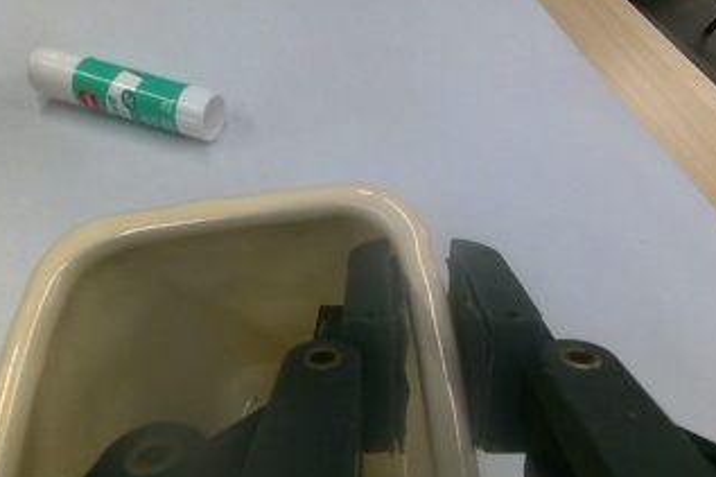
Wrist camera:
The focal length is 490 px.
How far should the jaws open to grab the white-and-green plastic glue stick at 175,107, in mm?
25 millimeters
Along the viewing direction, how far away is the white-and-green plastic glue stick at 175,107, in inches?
9.3 inches
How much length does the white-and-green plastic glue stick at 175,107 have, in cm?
10.0 centimeters
